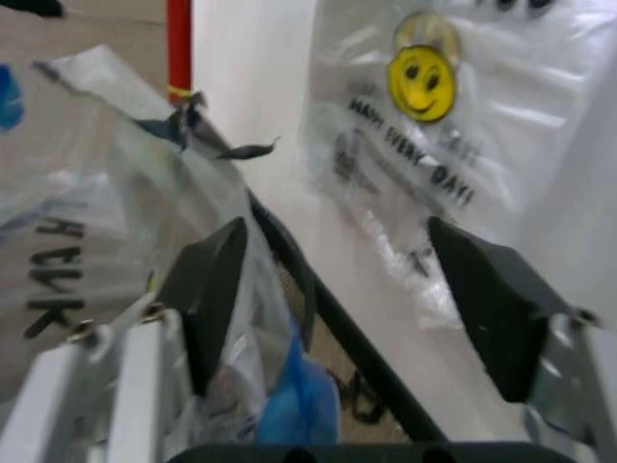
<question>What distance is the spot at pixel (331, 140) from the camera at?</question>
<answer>467 mm.</answer>
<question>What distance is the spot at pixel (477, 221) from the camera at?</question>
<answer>285 mm.</answer>
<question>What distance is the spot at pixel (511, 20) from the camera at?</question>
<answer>252 mm.</answer>
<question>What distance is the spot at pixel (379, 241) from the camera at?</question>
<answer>412 mm.</answer>
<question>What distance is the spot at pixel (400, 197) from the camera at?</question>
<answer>375 mm.</answer>
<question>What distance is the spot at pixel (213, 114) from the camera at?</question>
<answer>858 mm.</answer>
